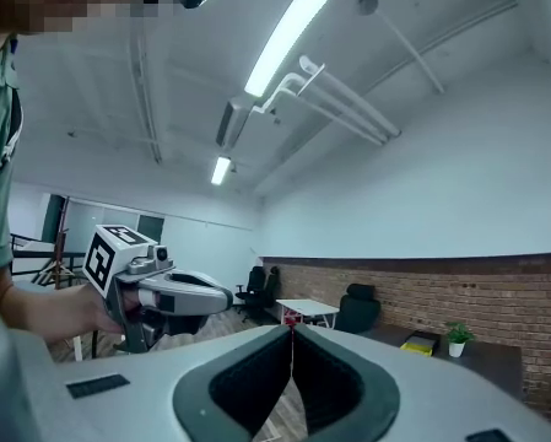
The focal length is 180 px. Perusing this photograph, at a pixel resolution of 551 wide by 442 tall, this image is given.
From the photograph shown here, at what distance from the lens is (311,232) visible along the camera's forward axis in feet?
9.261

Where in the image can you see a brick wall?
(489, 298)

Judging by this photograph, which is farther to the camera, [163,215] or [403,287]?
[163,215]

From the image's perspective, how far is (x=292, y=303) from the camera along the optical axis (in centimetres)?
230.9

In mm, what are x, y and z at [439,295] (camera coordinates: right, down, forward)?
(1358, 608, 1118)

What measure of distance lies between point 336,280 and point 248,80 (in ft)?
8.078

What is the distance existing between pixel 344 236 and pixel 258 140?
1973 mm

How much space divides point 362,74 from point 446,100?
871 millimetres

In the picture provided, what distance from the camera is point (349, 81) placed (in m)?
1.642

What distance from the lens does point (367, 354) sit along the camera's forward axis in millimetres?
64

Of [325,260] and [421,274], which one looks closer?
[421,274]

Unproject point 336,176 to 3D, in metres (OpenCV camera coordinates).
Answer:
(0.858, -0.642, 2.487)

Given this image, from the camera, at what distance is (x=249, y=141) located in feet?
9.504

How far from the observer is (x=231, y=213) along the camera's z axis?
463.6 cm

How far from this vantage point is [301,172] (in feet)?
11.473

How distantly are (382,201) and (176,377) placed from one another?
2.058m

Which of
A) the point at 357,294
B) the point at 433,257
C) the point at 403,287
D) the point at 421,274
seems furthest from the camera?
the point at 357,294

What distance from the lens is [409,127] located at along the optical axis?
153.6 cm
